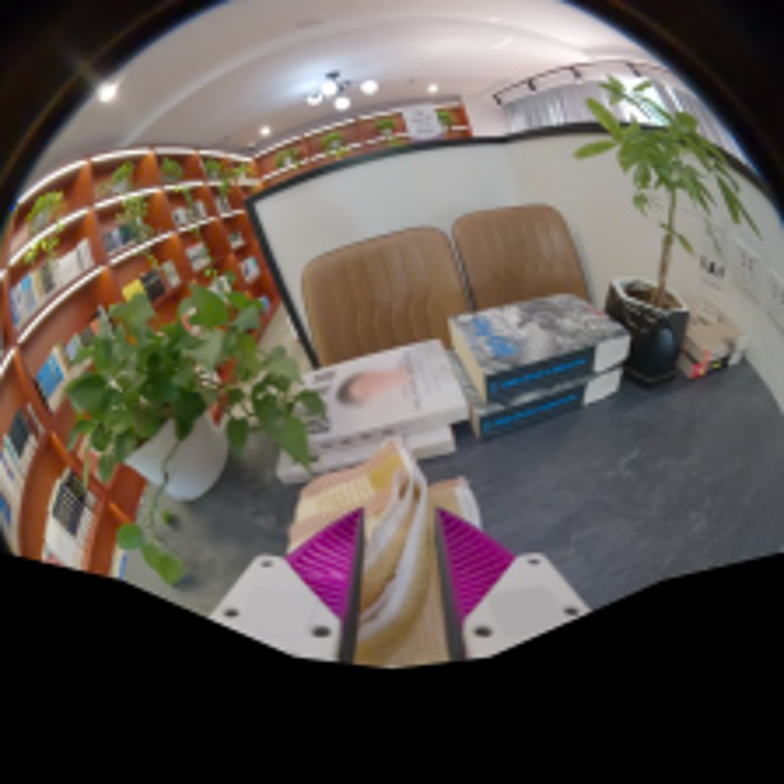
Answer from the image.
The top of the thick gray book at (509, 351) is 9 cm above the work surface.
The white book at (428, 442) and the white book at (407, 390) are 7 cm apart.
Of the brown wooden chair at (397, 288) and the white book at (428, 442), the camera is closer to the white book.
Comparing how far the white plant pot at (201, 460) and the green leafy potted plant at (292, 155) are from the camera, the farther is the green leafy potted plant.
